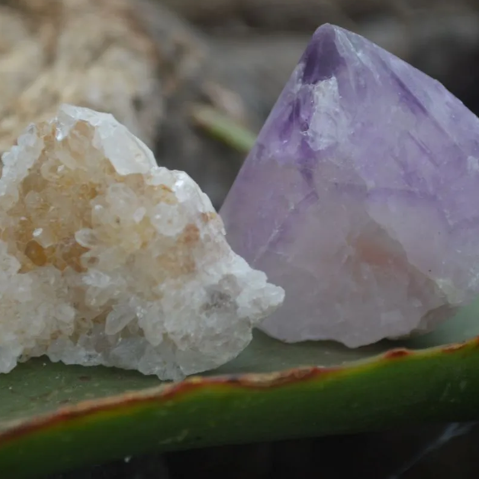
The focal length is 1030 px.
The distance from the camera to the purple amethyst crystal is 19.1 cm.
